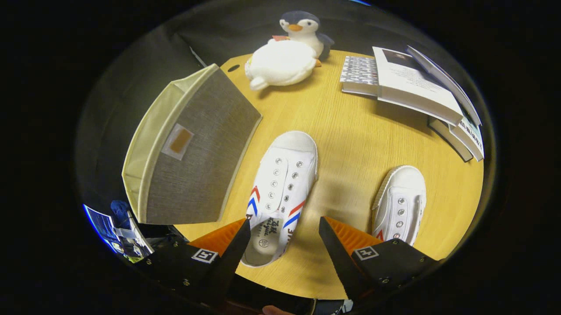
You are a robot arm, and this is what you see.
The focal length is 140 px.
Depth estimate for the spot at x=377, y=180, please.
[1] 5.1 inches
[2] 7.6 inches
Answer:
[2] 7.6 inches
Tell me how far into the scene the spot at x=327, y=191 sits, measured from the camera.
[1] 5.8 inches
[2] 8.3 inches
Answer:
[2] 8.3 inches
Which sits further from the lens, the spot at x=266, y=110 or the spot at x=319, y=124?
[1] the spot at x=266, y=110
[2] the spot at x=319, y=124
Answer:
[1] the spot at x=266, y=110
